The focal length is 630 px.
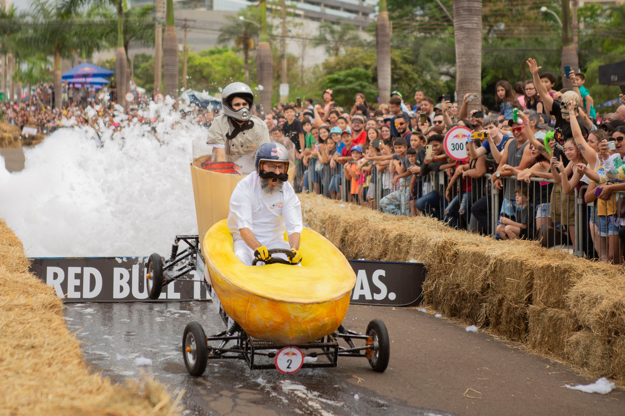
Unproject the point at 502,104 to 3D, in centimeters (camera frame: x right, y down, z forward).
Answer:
(327, -178, 1087)

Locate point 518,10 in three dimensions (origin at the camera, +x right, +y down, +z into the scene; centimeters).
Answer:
(1488, -1431, 4581)

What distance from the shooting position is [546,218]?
7469 millimetres

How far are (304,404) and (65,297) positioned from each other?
15.5 ft

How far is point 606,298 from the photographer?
16.9 feet

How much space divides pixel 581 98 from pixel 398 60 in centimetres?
3791

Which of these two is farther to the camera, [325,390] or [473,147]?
[473,147]

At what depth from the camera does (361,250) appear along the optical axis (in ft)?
31.7

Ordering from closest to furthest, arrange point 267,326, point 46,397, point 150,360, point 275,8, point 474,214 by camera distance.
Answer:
point 46,397 < point 267,326 < point 150,360 < point 474,214 < point 275,8

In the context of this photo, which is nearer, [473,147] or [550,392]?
[550,392]

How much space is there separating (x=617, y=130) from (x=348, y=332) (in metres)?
3.78

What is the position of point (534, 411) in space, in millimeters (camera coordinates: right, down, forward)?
(1607, 1476, 4590)

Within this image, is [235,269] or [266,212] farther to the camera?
[266,212]

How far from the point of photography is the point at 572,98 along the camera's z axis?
23.8ft

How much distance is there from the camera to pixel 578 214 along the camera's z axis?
6879mm

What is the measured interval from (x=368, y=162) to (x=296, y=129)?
4237mm

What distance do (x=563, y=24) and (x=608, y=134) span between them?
15625 mm

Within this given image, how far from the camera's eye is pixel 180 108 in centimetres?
3291

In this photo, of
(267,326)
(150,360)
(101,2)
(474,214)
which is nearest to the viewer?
(267,326)

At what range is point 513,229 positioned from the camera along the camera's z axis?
25.8ft

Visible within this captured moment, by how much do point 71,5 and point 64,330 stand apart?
41.2 m

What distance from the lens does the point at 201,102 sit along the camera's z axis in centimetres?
3809

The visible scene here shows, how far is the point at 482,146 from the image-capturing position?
29.1 ft
